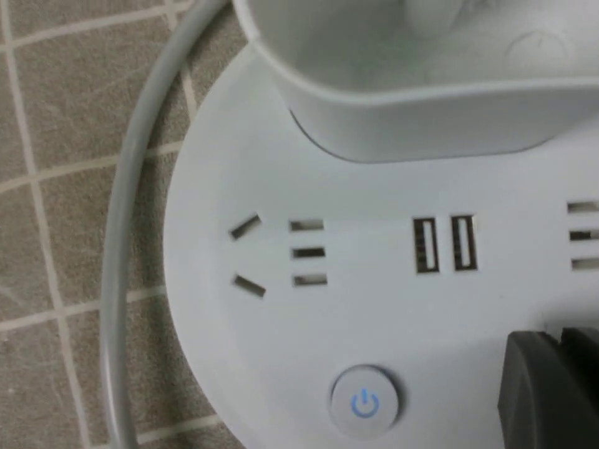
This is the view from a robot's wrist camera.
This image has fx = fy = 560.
| the round button located at x=365, y=401 distance from the spot at pixel x=10, y=331 | 0.10 metres |
| depth order the spot at pixel x=72, y=354 vs the round button located at x=365, y=401 - farther | the spot at pixel x=72, y=354 |
| closest between the spot at pixel x=271, y=313 and the spot at pixel x=10, y=331 | the spot at pixel x=271, y=313 |
| depth of the spot at pixel x=513, y=328 | 0.12 metres |
| camera-to-spot at pixel x=67, y=400 distance | 0.16 metres |
| Euclidean the spot at pixel x=100, y=272–the spot at pixel x=380, y=364 | 0.08 metres |
